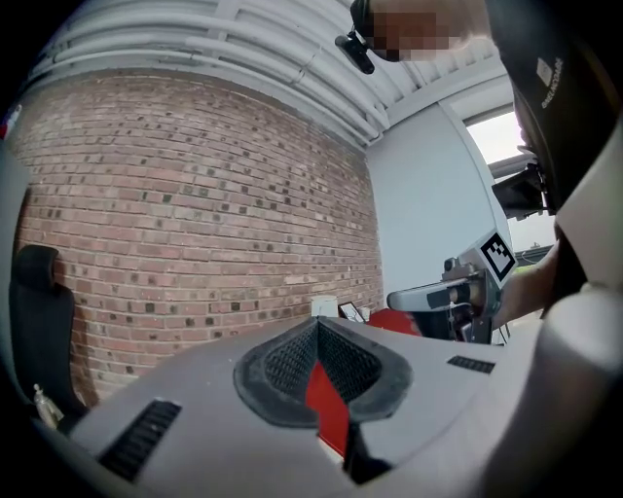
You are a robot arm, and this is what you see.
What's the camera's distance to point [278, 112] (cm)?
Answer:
about 90.5 cm
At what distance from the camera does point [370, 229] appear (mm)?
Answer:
about 1370 mm
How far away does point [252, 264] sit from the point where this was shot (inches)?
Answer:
about 26.9 in
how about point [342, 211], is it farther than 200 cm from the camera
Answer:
no
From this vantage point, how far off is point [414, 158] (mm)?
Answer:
about 1164 mm
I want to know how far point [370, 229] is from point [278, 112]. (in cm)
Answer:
about 130.3 cm
